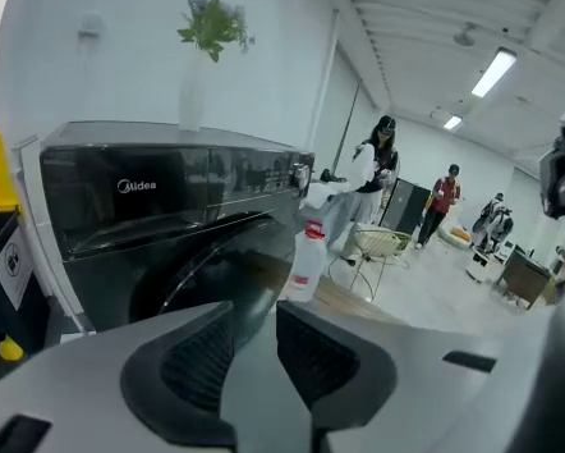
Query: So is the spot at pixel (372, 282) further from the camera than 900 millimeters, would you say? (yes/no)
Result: yes
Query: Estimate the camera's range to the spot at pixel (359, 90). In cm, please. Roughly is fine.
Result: 306
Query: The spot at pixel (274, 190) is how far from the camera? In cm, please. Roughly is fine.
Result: 40
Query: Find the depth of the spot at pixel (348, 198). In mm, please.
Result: 1938
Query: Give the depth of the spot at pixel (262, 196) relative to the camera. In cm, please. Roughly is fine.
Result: 38
